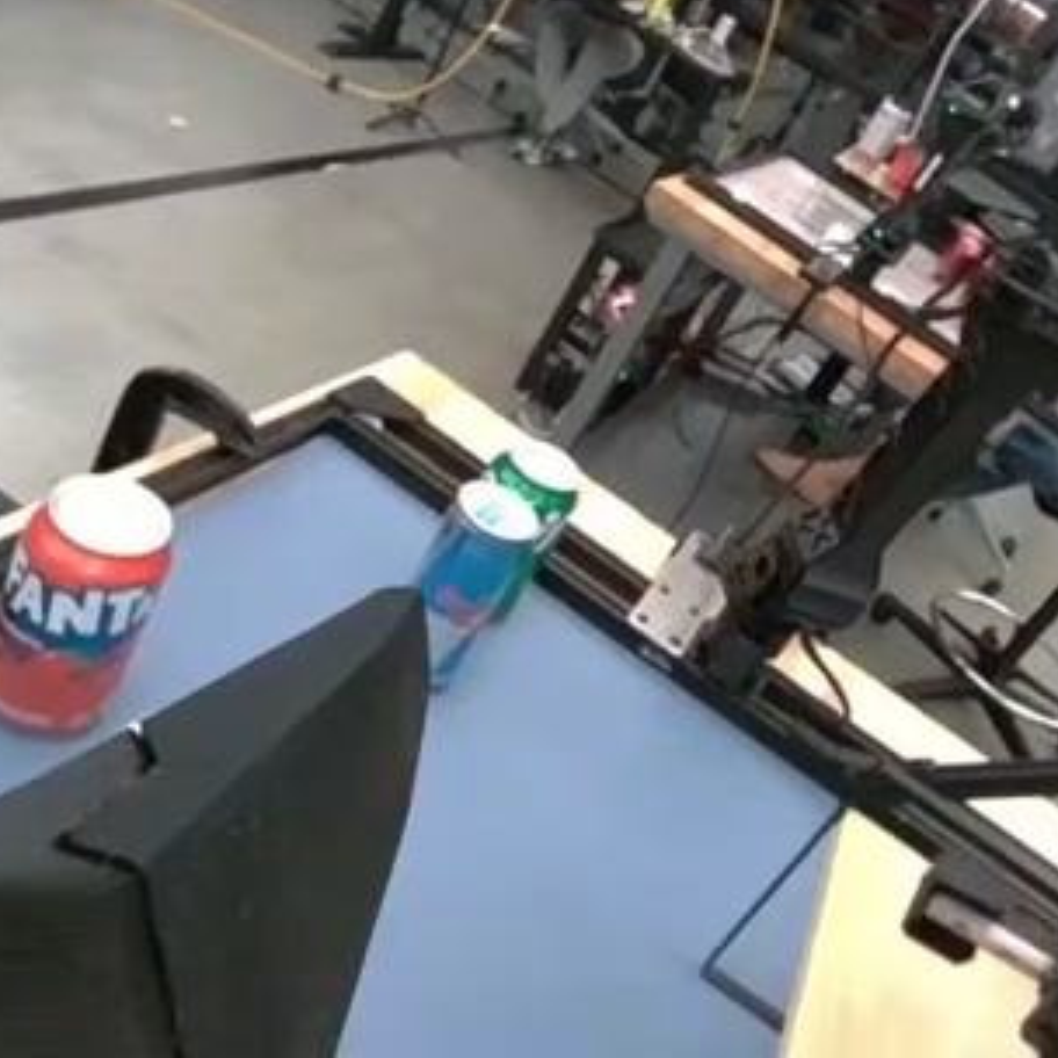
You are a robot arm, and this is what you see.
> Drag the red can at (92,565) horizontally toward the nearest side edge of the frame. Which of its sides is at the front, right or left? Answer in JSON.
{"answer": "left"}
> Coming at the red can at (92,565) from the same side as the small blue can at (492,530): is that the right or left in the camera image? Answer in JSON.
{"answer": "right"}
